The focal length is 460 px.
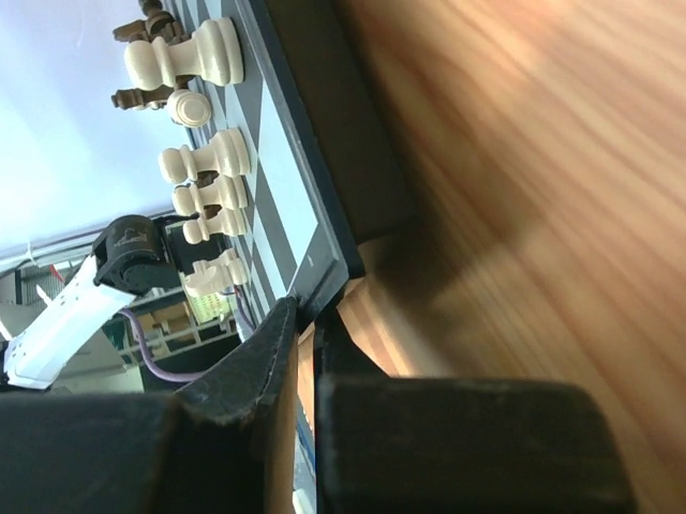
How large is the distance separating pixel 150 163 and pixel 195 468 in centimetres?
85.9

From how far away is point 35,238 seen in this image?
826mm

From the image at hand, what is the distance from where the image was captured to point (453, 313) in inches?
4.20

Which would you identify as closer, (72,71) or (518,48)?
(518,48)

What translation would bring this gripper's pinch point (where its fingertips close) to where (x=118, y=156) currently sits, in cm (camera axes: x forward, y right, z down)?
(62.2, -37.4, -18.9)

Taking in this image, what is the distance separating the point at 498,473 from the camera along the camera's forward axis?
0.030 metres

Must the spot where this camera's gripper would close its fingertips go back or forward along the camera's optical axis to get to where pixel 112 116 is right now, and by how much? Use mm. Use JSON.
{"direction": "forward", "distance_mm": 562}

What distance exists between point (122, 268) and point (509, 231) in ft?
1.699

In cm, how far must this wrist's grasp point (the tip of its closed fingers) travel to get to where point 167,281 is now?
43.7

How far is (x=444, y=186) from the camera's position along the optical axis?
9.5cm

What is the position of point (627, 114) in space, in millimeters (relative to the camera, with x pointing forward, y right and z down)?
(55, 34, -17)

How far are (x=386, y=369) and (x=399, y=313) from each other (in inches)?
1.48

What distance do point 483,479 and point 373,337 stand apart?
0.465 feet

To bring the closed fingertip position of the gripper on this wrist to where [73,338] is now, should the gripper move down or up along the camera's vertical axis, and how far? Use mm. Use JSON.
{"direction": "down", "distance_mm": 86}

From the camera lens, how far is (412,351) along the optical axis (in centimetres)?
13.8

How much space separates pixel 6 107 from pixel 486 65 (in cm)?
77.5

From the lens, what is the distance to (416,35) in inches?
3.47

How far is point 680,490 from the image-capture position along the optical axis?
65mm

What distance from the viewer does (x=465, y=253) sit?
9.5 cm

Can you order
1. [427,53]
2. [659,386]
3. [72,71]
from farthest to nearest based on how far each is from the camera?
[72,71] > [427,53] > [659,386]

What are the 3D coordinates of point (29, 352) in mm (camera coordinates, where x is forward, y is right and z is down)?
(556, -390, 120)

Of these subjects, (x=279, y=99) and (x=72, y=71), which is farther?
(x=72, y=71)

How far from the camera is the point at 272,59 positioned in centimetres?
10.4

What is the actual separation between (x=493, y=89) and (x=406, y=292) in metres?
0.066

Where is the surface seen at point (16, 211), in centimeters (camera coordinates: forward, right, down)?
(76.5, -56.1, -7.8)

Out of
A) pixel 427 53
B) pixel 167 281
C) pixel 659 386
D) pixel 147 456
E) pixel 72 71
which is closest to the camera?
pixel 147 456

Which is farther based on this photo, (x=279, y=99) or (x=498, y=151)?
(x=279, y=99)
